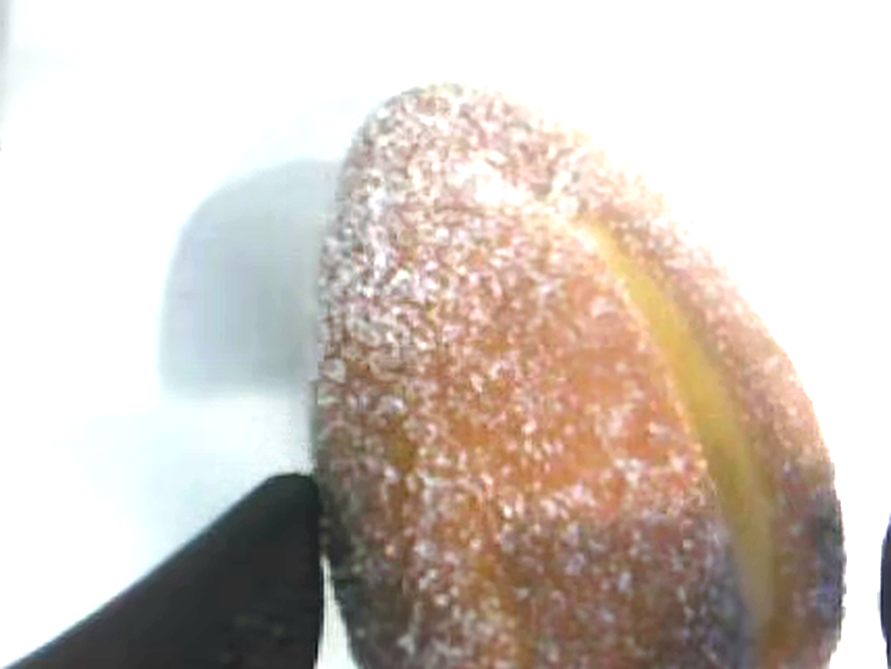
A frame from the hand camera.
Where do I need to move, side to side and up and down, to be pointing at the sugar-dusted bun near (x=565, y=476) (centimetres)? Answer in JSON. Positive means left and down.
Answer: {"left_cm": 0, "down_cm": -2}
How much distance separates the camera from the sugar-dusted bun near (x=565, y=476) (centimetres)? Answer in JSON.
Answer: {"result_cm": 10}
